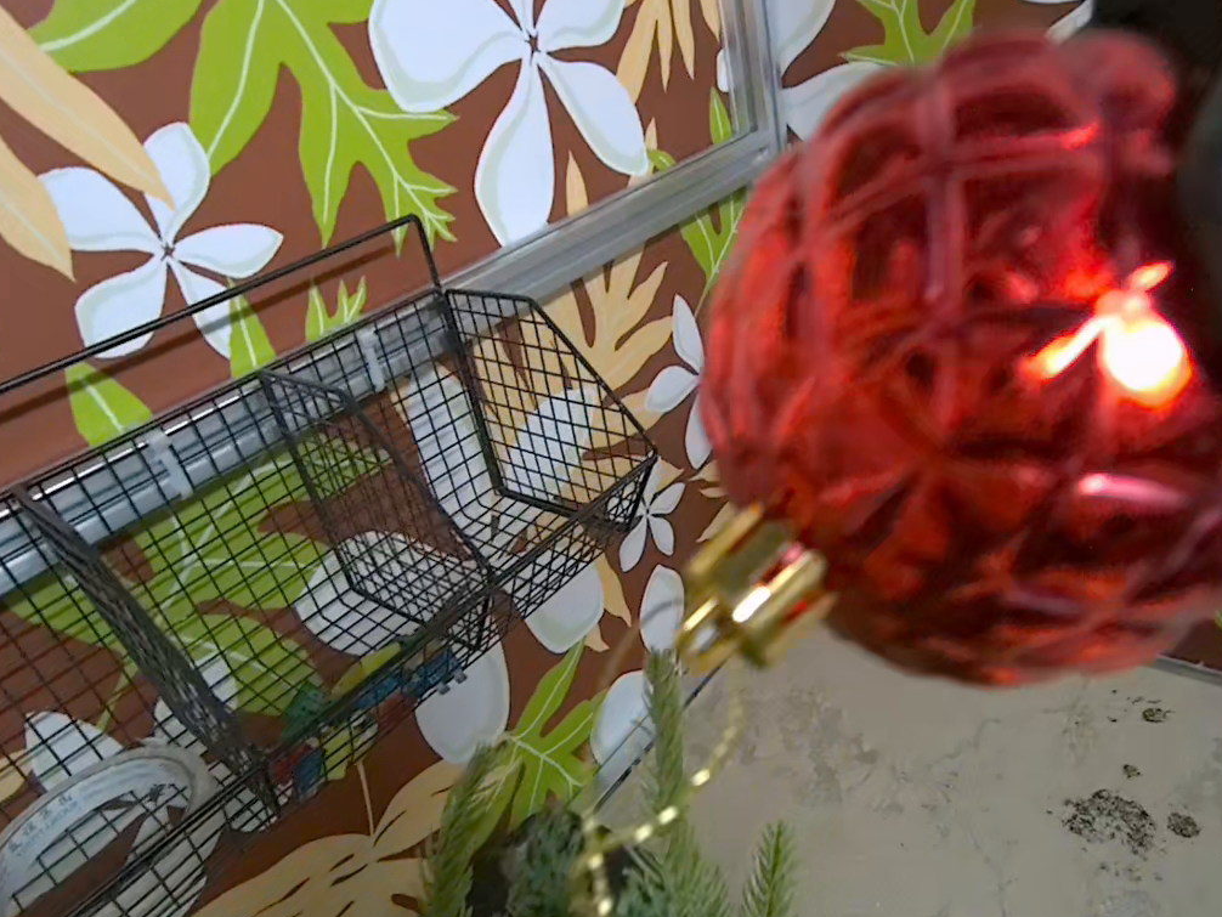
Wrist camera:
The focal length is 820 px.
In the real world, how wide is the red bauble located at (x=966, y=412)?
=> 3.5 cm
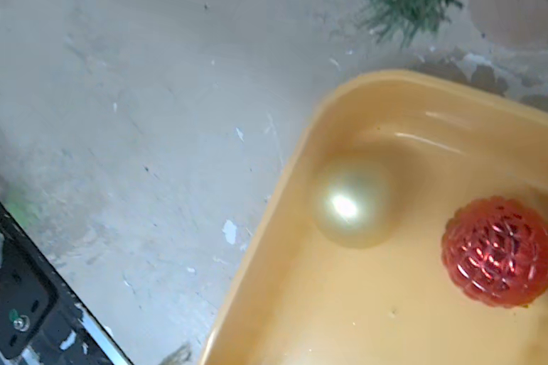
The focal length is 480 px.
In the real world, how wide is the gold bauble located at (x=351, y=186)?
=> 5.0 cm
